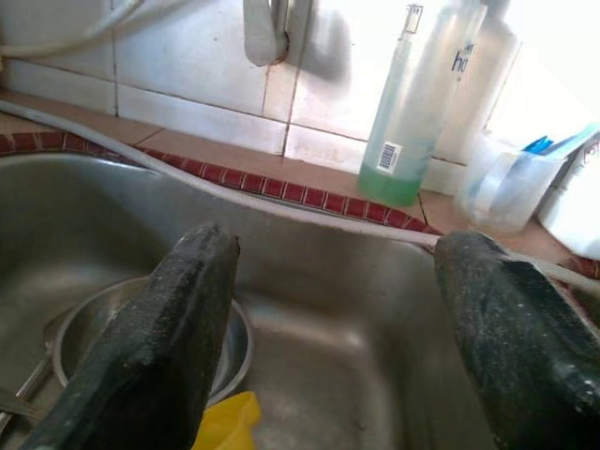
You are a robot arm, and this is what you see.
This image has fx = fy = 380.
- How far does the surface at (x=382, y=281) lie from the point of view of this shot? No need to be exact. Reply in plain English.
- The camera is separated from the surface at (x=382, y=281) by 34 centimeters.
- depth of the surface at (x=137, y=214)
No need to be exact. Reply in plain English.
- The surface at (x=137, y=214) appears at a camera distance of 38 centimeters.
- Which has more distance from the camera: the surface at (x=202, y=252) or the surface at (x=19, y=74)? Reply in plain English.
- Of the surface at (x=19, y=74) and the surface at (x=202, y=252), the one sitting further away is the surface at (x=19, y=74).
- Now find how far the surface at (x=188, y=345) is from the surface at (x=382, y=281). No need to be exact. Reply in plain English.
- The distance of the surface at (x=382, y=281) from the surface at (x=188, y=345) is about 30 centimeters.
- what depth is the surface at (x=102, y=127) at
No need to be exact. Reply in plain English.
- The picture puts the surface at (x=102, y=127) at a depth of 39 centimeters.
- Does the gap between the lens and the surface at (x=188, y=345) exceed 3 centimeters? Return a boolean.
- True
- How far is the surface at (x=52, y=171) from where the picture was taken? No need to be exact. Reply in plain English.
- In camera coordinates, the surface at (x=52, y=171) has a depth of 35 centimeters.
